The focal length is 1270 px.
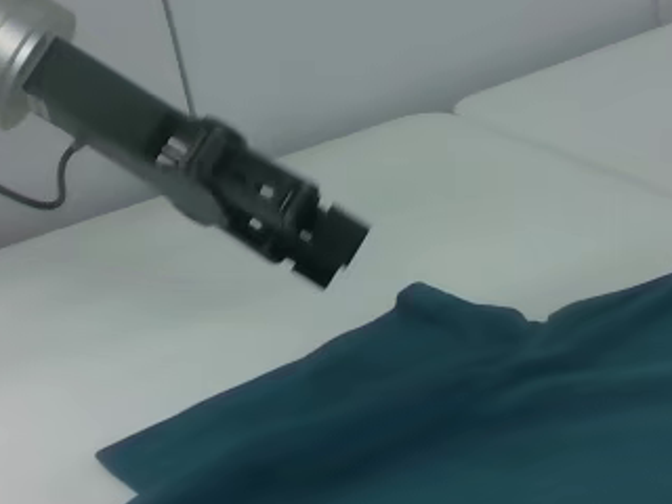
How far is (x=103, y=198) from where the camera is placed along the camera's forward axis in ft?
3.176

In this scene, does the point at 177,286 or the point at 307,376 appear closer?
the point at 307,376

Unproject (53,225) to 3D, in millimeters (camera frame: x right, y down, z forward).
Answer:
(-213, -20, 960)

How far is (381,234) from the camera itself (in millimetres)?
803

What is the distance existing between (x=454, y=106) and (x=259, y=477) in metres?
0.558

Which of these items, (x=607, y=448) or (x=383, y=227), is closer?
(x=607, y=448)

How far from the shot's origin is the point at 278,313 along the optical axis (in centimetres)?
72.4

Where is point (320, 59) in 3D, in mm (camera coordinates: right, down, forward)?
(-13, -153, 1007)

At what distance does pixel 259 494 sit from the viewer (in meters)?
0.520

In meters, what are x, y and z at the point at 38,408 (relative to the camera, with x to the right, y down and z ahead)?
(-0.157, 0.082, 0.673)

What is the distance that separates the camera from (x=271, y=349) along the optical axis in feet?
2.242

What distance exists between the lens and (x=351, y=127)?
3.410 ft

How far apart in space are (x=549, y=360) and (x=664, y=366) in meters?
0.051

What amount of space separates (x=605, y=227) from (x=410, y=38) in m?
0.349

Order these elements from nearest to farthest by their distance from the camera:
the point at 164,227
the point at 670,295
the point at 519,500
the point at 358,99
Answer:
the point at 519,500, the point at 670,295, the point at 164,227, the point at 358,99

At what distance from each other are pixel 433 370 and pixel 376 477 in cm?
8.3

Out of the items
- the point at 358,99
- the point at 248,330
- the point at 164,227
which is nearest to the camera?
the point at 248,330

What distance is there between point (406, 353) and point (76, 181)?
42.1cm

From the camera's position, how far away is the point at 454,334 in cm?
63.4

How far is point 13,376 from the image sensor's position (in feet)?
2.341

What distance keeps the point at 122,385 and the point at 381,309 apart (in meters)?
0.145

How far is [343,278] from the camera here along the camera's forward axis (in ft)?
2.456
